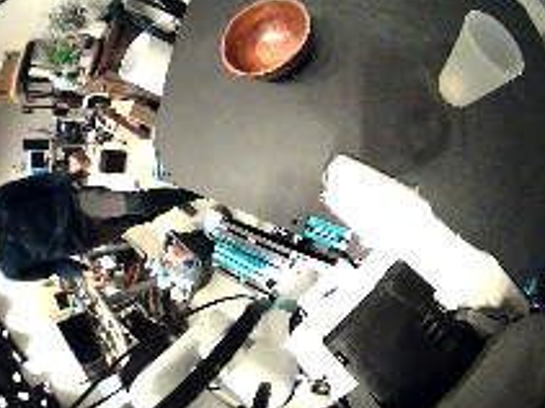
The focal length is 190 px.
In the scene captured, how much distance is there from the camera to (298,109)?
0.379 metres

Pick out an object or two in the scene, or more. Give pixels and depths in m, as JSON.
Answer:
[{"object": "brown bowl", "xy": [264, 37], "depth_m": 0.359}]

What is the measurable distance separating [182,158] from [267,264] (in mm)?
394

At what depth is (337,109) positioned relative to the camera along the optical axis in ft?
1.139

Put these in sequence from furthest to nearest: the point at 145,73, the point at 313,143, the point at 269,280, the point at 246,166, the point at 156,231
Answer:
the point at 156,231 → the point at 145,73 → the point at 269,280 → the point at 246,166 → the point at 313,143

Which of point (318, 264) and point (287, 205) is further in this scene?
point (318, 264)

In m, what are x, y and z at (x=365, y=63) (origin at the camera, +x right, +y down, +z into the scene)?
(0.183, -0.266, 0.309)

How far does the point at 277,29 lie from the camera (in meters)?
0.340

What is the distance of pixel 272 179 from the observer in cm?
41.8

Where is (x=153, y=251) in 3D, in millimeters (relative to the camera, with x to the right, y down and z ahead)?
(-1380, 569, 2045)

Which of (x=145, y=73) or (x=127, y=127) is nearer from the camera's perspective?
(x=145, y=73)

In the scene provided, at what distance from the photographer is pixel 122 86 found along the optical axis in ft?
3.208

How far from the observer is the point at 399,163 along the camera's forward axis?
1.023ft

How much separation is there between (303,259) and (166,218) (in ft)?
5.919

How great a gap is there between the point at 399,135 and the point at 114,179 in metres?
3.275

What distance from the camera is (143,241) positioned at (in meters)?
2.131

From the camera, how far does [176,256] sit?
1.296m

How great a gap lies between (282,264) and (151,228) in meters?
2.054
